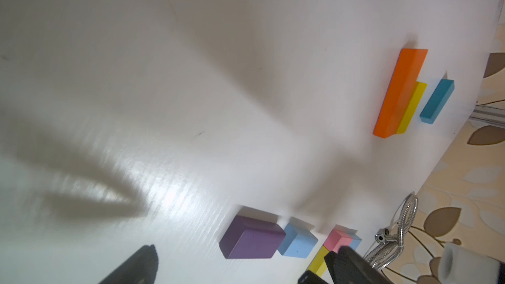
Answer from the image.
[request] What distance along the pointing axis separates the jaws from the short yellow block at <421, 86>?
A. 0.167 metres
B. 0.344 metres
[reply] A.
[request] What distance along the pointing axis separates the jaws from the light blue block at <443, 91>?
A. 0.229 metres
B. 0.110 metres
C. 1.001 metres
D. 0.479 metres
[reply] A.
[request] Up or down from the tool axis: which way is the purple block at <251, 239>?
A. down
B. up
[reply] A.
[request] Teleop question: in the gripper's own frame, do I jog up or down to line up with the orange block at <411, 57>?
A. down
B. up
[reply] B.
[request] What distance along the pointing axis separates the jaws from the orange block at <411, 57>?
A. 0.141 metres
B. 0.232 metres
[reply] A.
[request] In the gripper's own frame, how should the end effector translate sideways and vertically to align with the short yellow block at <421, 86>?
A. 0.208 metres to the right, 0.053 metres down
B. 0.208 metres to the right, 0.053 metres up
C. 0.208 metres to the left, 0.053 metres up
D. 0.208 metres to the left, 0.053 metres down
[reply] B.
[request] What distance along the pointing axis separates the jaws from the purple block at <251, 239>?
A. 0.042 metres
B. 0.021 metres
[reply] A.
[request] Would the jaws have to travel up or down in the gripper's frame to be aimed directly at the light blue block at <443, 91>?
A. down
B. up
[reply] B.
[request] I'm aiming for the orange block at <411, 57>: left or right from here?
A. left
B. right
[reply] B.
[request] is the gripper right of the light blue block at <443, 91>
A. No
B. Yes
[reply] A.
